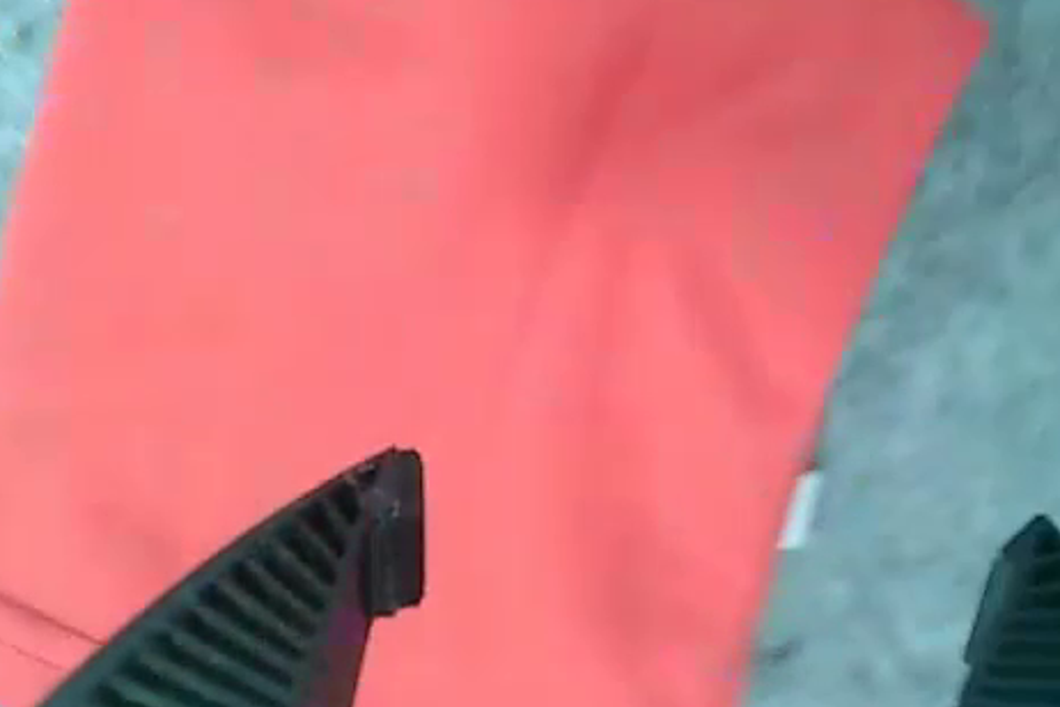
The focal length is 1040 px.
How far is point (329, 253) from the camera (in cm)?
19.8
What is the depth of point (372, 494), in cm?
12.1
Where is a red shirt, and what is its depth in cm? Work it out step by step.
Position in the image: (455, 267)
Endpoints: (3, 252), (804, 465)
Size in the image = sqrt((804 - 3)^2 + (465 - 252)^2) = 829 px
True size: about 16.1 cm
Distance = focal length * true size / size in the image = 1040 * 16.1 / 829 = 20.2 cm
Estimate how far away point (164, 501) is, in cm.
21.6
